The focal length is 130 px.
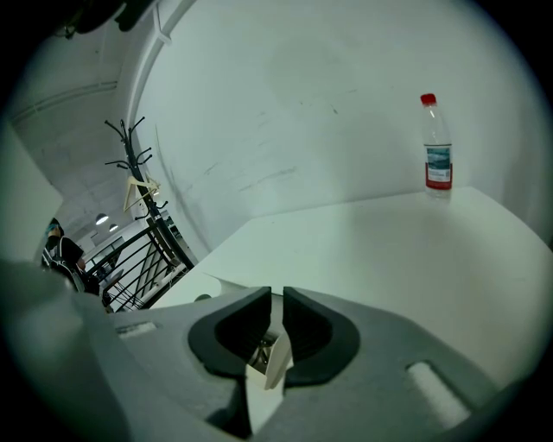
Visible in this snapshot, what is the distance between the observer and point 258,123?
38.3 cm

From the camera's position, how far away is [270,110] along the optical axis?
1.131 ft

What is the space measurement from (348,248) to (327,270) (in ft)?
0.20

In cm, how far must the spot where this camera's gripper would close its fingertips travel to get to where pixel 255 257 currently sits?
21.2

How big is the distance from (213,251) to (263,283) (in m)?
0.28

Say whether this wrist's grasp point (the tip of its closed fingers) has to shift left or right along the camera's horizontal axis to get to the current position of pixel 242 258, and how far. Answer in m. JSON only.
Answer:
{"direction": "left", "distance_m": 0.081}

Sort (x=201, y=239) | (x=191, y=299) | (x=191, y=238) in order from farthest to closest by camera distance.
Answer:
(x=191, y=238) > (x=201, y=239) > (x=191, y=299)

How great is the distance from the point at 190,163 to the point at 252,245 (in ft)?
2.14

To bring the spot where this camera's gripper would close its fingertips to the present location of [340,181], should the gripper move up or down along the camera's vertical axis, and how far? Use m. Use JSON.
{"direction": "up", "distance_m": 0.166}

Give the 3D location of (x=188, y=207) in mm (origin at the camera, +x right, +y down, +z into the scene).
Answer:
(-677, -90, 897)

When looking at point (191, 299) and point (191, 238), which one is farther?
point (191, 238)

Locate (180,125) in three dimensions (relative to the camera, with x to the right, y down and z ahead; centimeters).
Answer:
(-55.0, -53.7, 54.7)

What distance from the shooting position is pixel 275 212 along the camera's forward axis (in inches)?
20.95

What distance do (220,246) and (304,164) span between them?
40.0 cm

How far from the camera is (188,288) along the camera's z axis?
0.887ft

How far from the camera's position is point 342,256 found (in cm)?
20.8

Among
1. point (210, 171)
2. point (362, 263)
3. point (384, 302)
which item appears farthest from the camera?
point (210, 171)

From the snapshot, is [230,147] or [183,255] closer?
[230,147]

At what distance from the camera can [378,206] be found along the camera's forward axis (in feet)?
0.94

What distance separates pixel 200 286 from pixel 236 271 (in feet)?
0.34

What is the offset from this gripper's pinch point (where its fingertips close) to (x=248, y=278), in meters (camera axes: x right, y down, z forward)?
(-0.050, 0.068, 0.143)

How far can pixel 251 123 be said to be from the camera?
39.5 cm

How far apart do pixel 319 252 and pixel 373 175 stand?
0.900 ft

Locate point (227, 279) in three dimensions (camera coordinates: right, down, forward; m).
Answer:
(-0.109, 0.135, 0.267)

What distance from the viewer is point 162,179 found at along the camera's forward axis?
94.8 cm

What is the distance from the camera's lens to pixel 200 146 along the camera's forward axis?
0.55m

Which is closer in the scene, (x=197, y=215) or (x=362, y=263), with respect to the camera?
(x=362, y=263)
